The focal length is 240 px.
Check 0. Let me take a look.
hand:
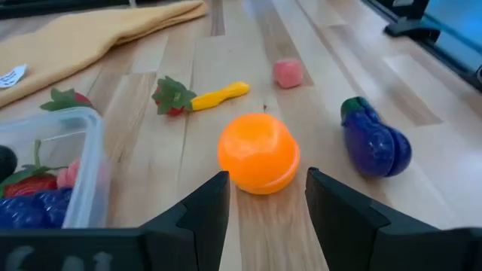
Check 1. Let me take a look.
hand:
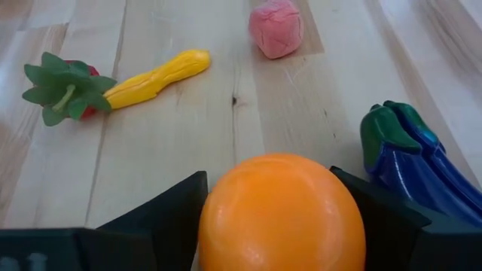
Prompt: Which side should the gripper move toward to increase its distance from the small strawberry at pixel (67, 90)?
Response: right

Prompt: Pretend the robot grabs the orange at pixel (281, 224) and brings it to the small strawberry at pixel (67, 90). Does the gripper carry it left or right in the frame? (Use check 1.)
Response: left

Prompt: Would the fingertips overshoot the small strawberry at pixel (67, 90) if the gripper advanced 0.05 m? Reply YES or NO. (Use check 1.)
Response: YES

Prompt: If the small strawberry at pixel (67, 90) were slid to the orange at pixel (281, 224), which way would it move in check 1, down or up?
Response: down

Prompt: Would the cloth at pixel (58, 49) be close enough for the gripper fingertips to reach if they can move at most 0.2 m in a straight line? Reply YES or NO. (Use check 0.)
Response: NO

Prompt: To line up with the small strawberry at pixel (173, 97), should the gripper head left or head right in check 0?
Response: left

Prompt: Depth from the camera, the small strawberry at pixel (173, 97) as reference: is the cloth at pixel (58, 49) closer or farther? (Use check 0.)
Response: farther

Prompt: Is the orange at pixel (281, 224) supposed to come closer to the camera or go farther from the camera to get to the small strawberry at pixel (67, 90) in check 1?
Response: farther

